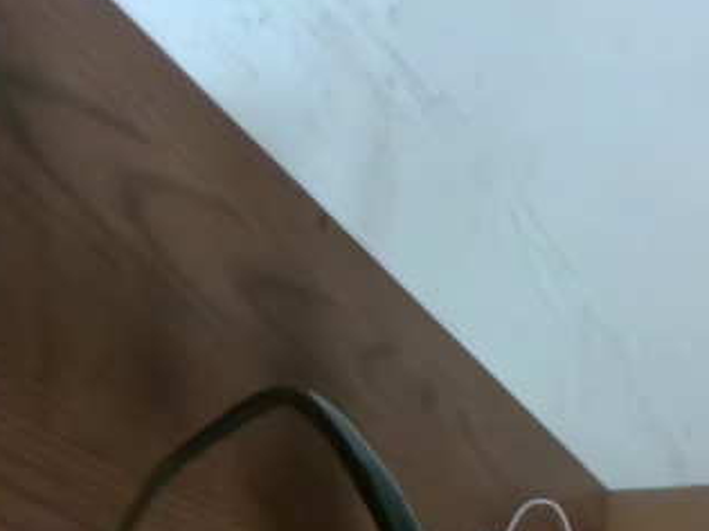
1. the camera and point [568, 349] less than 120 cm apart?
Yes.
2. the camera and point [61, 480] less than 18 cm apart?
No.
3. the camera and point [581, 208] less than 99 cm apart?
Yes.
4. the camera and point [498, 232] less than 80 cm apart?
Yes.
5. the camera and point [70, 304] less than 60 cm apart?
Yes.
